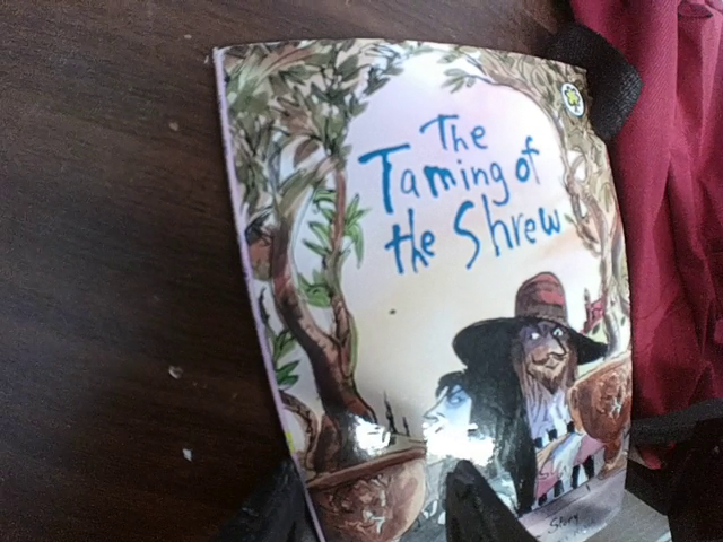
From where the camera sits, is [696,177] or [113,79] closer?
[113,79]

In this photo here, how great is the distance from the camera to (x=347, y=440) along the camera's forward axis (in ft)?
0.30

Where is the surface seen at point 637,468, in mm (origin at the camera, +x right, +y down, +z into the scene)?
(137, 95, 146)

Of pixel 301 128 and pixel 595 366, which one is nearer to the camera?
pixel 301 128

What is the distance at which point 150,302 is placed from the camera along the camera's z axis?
78 millimetres

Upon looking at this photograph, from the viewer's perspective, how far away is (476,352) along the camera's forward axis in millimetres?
103

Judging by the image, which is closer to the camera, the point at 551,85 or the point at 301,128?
the point at 301,128

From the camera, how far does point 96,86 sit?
68mm

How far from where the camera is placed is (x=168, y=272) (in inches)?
3.14

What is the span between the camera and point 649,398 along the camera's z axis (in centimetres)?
14.2

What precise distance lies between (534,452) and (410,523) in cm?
4.8

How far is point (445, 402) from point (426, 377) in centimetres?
1.0

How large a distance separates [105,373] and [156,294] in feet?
0.08

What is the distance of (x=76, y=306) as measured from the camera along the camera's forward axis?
70mm

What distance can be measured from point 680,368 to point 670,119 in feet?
0.41

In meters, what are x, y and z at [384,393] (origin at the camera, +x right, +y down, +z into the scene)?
(0.004, 0.029, 0.095)

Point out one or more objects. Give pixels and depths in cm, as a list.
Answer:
- book (429, 282): 9.7 cm

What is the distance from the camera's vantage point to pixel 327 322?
89 millimetres
